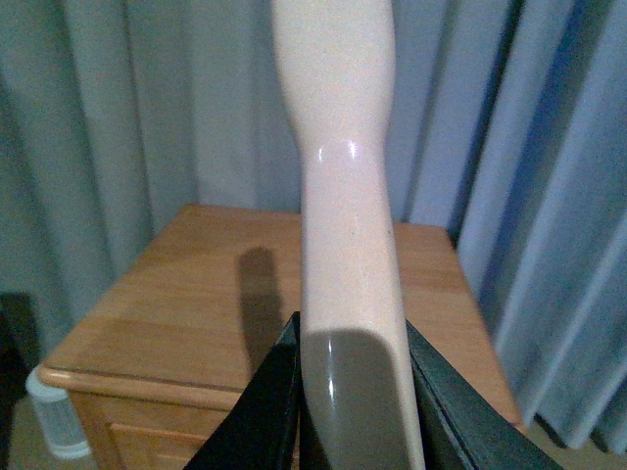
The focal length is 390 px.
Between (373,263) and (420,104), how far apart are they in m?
0.580

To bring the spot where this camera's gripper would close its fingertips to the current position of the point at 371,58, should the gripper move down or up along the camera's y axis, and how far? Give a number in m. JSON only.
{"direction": "up", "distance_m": 0.072}

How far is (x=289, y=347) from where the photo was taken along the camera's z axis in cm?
8.4

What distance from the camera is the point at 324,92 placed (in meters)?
0.104

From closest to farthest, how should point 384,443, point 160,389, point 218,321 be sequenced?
1. point 384,443
2. point 160,389
3. point 218,321

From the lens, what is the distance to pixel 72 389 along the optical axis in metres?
0.403

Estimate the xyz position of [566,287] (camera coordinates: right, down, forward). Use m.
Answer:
(0.435, 0.082, 0.663)

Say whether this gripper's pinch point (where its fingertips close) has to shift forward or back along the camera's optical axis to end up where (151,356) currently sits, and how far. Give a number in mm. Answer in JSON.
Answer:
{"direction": "forward", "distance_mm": 332}

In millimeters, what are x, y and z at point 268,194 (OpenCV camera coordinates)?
(-85, -87, 752)

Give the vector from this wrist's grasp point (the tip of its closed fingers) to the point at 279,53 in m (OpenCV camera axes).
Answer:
(-0.018, -0.077, 0.014)

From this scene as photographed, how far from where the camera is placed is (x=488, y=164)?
0.597 meters

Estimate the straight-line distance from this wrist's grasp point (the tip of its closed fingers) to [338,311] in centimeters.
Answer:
2.2

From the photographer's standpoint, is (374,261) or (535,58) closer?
(374,261)

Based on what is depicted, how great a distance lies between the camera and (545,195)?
57.0 cm

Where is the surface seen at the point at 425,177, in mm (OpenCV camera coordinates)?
(188, -104, 654)

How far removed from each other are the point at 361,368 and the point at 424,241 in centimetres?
63.6

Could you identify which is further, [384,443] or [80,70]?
[80,70]

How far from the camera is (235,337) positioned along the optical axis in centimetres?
46.3

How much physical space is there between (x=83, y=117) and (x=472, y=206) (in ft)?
2.133

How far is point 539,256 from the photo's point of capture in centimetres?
63.9

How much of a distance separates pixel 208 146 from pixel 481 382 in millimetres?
563

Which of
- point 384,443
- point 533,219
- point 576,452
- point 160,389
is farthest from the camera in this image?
point 576,452

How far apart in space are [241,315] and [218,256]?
5.84 inches

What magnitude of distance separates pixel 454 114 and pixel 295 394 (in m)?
0.612

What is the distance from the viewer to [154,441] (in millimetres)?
418

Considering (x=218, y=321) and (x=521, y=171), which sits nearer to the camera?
(x=218, y=321)

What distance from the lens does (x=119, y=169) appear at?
2.191ft
